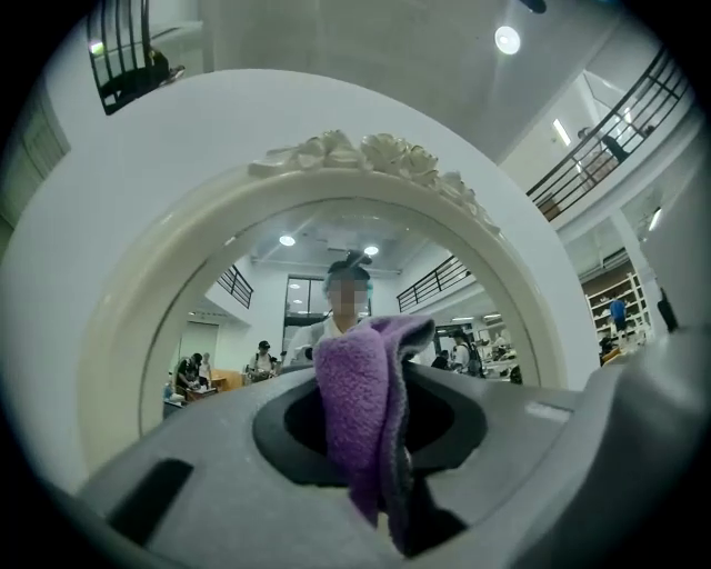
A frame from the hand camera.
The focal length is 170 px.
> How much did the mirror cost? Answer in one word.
Unknown
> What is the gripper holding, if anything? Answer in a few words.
A fuzzy purple cloth
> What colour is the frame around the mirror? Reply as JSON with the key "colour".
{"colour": "cream"}
> How distant is the spot at x=361, y=406 from the spot at pixel x=283, y=190?
They're about 0.163 metres apart.
> I'd like the distance from the camera to the spot at x=361, y=406.
Approximately 0.062 metres.
